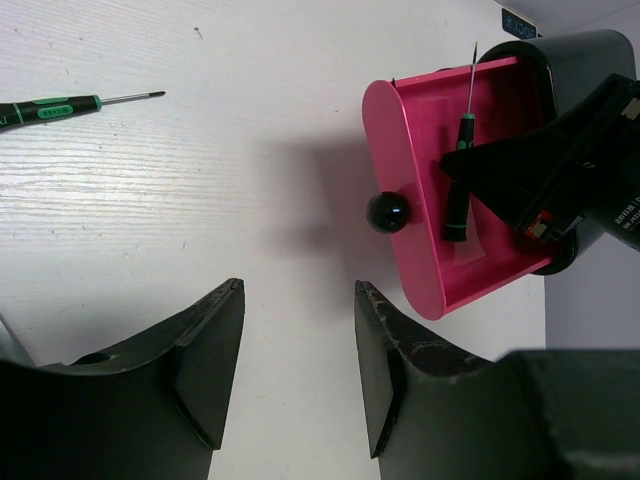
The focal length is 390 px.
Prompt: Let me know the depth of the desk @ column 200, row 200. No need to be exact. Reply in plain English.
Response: Roughly 325mm from the viewpoint.

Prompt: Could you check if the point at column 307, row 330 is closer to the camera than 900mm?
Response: Yes

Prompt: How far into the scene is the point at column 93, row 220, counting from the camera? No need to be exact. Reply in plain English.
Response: The depth is 280mm.

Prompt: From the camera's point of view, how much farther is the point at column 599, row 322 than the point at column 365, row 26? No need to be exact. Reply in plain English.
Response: 224mm farther.

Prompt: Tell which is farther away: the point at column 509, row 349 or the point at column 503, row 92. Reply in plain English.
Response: The point at column 509, row 349 is deeper.

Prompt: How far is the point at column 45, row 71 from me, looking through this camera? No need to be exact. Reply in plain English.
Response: The camera is 263mm from the point at column 45, row 71.

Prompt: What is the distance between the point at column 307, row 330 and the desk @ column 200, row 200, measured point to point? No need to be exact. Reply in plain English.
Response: It comes to 161mm.

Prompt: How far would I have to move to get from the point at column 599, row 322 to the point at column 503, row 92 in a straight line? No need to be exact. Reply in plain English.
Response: Looks like 527mm.

